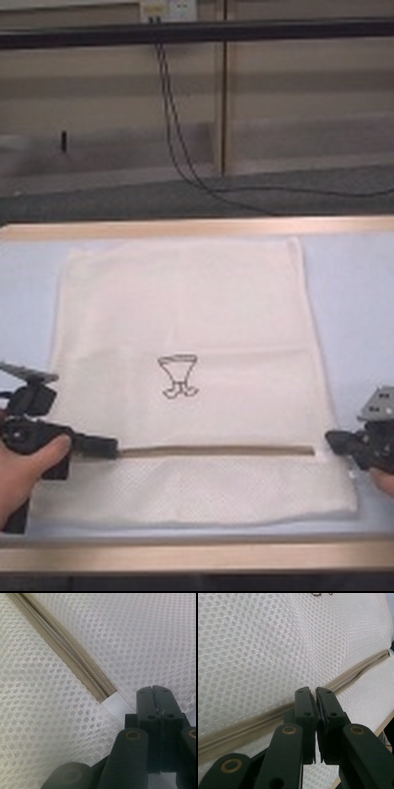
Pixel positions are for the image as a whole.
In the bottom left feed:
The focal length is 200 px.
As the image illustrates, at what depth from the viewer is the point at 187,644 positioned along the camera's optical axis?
107 mm

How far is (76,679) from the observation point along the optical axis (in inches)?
4.14

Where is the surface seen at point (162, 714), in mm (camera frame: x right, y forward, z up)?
(24, 71, -9)

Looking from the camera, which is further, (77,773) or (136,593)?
(136,593)

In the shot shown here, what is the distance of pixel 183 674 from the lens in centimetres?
9.4

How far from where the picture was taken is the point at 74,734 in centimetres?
9.4

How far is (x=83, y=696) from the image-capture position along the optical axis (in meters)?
0.100

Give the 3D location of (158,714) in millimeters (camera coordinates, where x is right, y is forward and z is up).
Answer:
(23, 73, -9)

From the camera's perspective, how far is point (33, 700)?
0.337 feet

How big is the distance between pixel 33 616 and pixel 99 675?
8.1 cm

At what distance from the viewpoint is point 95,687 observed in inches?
4.05

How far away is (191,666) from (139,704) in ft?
0.127

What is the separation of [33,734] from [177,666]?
0.077 meters

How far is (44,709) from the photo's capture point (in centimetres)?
10.0

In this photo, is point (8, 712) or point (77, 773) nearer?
point (77, 773)

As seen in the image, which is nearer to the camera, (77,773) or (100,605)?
(77,773)

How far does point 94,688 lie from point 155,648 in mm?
41
